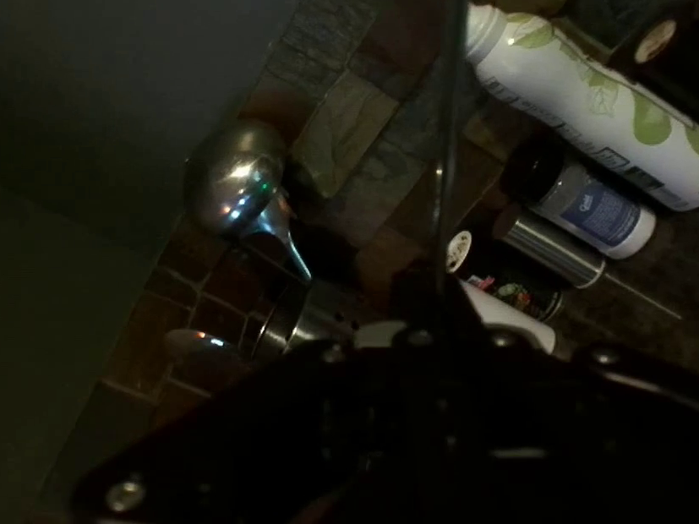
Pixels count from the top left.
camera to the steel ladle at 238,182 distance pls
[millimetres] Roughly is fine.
421 mm
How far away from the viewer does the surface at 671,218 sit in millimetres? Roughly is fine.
440 mm
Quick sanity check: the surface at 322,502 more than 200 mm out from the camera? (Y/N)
N
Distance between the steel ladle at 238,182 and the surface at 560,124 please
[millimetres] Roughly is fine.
212 mm
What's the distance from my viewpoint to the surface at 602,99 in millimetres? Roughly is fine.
383 mm
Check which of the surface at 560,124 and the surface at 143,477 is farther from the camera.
The surface at 560,124
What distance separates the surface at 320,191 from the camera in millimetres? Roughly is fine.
492 mm
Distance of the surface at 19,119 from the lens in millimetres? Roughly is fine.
497 mm
